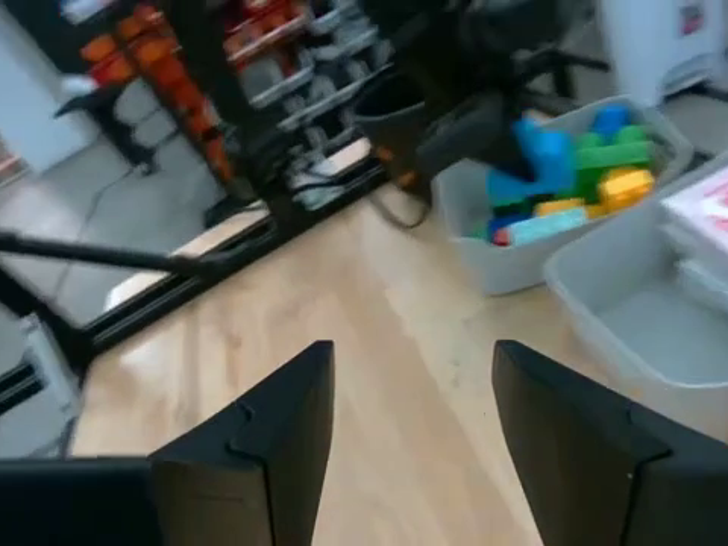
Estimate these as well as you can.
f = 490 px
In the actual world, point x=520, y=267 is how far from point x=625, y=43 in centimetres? It comes to 195.5 cm.
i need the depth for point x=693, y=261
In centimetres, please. Maybe 33.9 cm.
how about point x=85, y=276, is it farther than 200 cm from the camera yes
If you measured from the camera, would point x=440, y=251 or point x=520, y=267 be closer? Point x=520, y=267, I think.
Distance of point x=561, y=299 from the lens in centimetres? About 33.3 cm from the camera.
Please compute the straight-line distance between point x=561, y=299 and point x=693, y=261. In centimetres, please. About 9.9 cm.
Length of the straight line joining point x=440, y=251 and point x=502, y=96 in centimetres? Somewhere around 21.8 cm.
